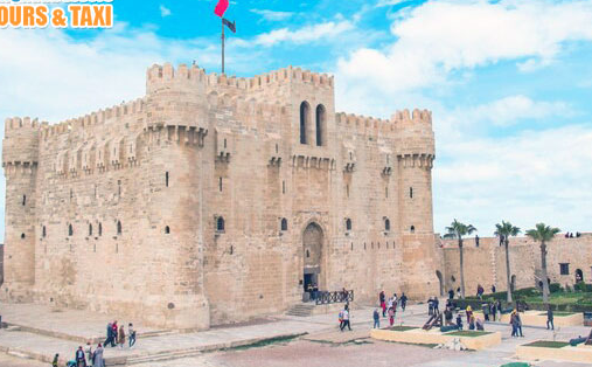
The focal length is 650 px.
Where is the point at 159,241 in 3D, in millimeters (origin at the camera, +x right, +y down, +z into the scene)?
(-6974, 2949, 33870)

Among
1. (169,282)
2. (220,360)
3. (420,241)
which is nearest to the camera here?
(220,360)

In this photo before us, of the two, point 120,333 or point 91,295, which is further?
point 91,295

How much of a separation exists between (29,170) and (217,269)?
19.6 m

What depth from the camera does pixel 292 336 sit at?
3194 cm

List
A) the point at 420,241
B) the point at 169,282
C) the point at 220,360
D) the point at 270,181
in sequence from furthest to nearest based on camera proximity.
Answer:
the point at 420,241, the point at 270,181, the point at 169,282, the point at 220,360

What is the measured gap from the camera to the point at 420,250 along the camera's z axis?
153ft

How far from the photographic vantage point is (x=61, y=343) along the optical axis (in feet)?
100

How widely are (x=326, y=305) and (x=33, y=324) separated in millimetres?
16132

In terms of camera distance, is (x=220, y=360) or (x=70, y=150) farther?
(x=70, y=150)

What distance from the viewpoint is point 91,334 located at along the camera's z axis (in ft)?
101

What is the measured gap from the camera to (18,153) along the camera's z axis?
47.6 metres

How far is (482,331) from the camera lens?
29844 mm

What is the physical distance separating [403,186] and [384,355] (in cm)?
2177

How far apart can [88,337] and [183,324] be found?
4697mm

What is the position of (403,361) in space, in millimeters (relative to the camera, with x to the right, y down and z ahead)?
(4233, 7002, 25614)

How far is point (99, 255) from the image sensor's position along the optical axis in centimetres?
4063

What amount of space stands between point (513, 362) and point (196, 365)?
39.5ft

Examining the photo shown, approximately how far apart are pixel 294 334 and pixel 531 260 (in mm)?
33134

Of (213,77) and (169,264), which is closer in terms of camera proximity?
(169,264)

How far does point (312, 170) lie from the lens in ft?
137

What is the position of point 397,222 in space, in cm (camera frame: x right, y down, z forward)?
(741, 285, 4720)

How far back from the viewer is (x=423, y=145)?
154 feet
